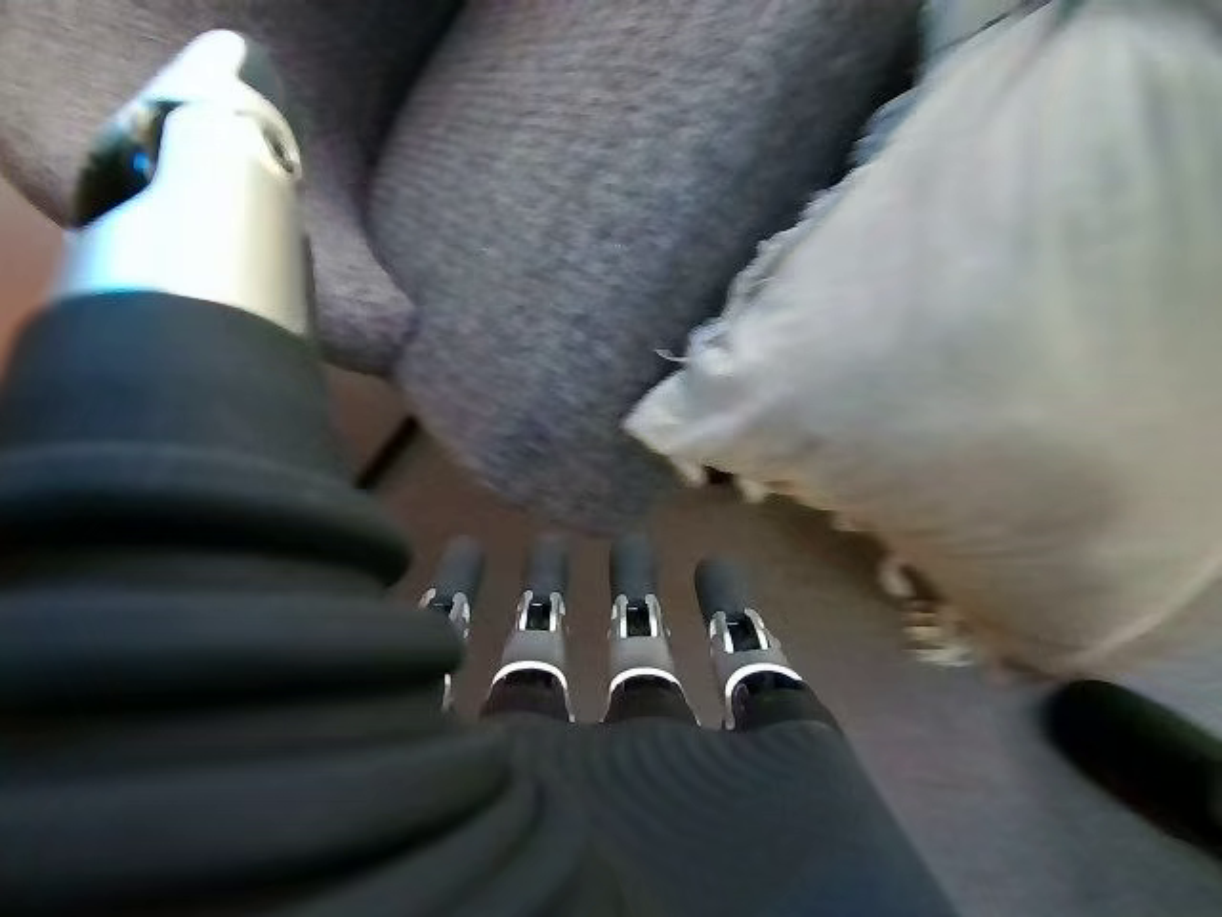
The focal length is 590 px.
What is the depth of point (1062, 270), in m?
0.29
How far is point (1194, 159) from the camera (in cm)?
27.7
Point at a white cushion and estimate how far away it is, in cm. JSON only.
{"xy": [1032, 363], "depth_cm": 29.6}
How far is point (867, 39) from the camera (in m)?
0.35
